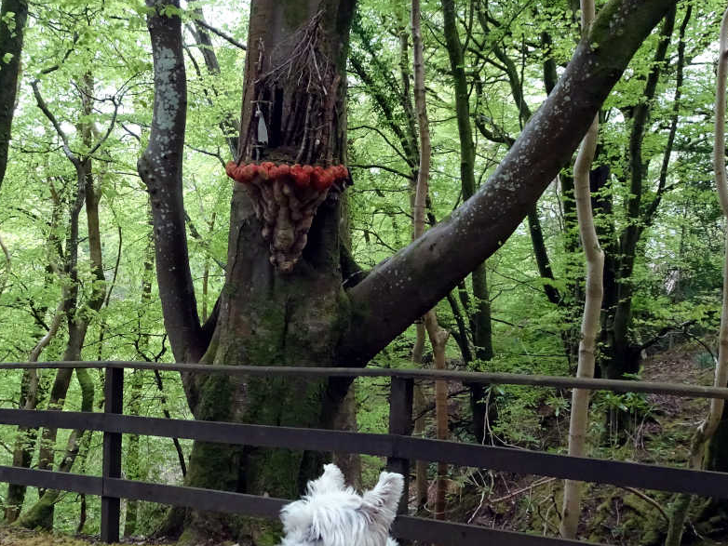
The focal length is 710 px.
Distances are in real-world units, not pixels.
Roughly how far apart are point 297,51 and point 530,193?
1.80 meters

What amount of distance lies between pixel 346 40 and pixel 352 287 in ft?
6.07

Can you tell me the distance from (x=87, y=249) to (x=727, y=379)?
14.1 meters

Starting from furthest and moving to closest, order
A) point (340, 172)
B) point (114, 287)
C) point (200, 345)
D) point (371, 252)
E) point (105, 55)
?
point (114, 287) → point (371, 252) → point (105, 55) → point (200, 345) → point (340, 172)

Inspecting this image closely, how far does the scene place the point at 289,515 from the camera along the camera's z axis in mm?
2540

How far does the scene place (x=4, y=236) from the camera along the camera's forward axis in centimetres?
1714

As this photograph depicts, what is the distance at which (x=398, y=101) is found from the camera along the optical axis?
1116 centimetres

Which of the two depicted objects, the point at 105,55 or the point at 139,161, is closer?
the point at 139,161

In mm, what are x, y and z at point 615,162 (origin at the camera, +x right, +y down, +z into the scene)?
(3474, -1571, 10351)

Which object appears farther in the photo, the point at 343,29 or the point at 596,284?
the point at 596,284

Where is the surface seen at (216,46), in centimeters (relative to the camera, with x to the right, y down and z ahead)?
(-282, -434, 1315)

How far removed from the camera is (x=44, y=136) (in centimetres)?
1322

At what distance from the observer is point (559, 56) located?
8796mm

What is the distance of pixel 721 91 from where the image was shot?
259 inches

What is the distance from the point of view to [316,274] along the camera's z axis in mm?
4904

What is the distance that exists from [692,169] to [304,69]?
7749 millimetres

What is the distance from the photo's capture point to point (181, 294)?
5.58 metres

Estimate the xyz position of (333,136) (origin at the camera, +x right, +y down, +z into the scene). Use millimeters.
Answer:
(-215, -929, 4777)

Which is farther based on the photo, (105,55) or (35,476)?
(105,55)

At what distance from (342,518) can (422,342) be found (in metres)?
7.12

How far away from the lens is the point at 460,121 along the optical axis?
411 inches

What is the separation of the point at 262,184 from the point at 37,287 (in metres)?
11.8

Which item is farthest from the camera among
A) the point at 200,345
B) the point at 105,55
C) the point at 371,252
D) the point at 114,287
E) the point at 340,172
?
the point at 114,287
